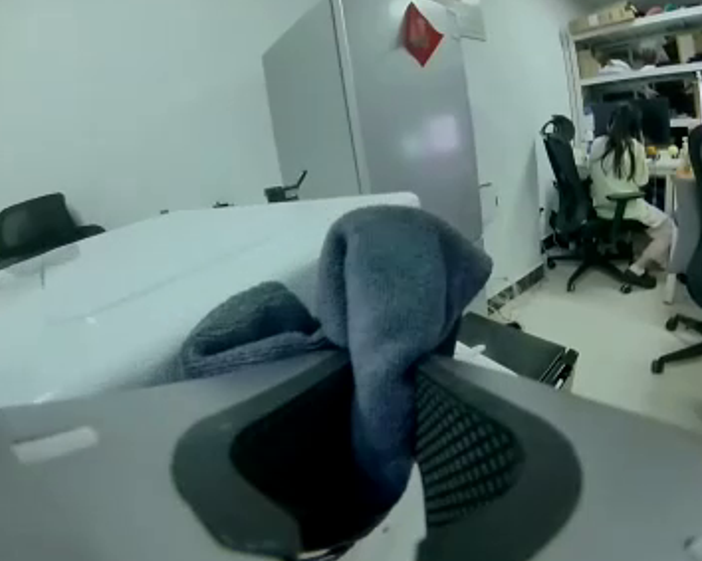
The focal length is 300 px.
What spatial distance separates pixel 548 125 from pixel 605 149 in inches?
15.51

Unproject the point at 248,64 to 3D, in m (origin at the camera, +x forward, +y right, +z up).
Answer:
(0.986, -0.444, 0.844)

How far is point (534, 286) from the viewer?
1.834 m

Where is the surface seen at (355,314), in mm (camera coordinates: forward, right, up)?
(102, 2, -11)

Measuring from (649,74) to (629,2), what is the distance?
645mm

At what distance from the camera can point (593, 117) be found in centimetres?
171.1

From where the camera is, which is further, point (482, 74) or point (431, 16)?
point (482, 74)

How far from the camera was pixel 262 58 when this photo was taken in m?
0.915

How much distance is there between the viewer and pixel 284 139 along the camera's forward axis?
98.3cm

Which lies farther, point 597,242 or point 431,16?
point 597,242

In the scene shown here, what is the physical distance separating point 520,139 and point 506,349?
53.92 inches

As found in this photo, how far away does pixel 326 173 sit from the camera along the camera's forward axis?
2.757 feet

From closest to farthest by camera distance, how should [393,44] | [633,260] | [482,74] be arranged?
1. [393,44]
2. [482,74]
3. [633,260]

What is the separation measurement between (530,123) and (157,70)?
1992 millimetres

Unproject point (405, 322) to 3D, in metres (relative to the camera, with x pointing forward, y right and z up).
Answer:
(0.099, 0.018, -0.014)

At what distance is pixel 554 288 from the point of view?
1.747m

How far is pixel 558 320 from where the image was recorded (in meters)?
1.500

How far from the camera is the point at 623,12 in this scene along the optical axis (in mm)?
1128

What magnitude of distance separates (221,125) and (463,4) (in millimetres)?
1331

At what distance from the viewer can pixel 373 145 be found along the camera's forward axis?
671 millimetres

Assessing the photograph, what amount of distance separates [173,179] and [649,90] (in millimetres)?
3942

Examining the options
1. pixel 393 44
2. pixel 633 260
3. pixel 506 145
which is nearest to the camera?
pixel 393 44

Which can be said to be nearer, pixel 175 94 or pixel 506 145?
pixel 175 94
